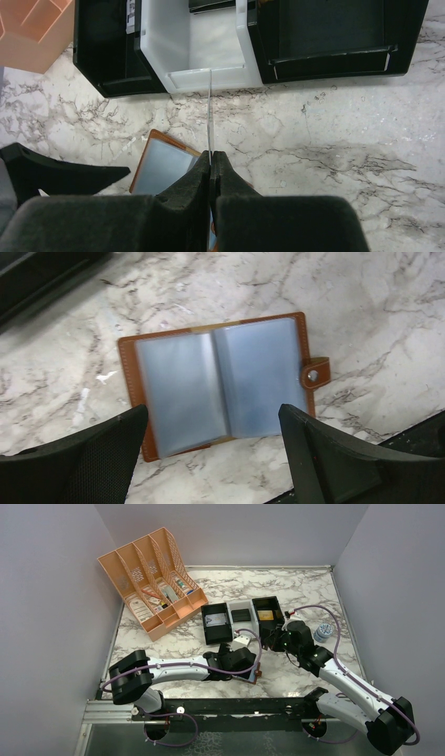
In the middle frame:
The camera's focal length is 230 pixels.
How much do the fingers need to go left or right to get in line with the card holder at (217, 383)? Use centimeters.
right by 0.2 cm
